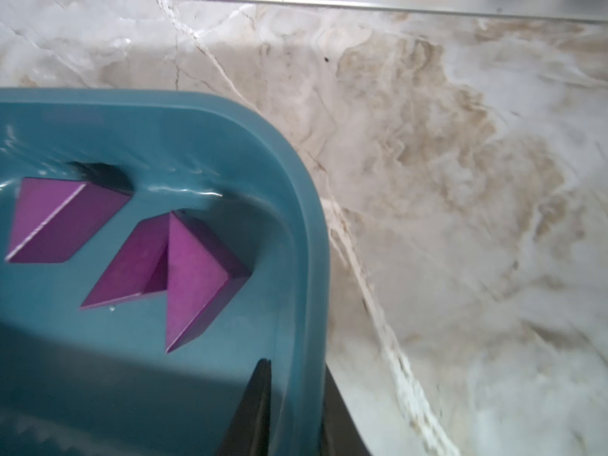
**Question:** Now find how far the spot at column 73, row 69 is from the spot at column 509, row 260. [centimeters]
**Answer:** 28.6 centimetres

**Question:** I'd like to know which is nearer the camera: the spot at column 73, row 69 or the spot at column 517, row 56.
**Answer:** The spot at column 517, row 56

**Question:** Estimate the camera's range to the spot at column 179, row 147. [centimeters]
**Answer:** 11.5 centimetres

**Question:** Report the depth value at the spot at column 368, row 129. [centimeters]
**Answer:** 14.0 centimetres

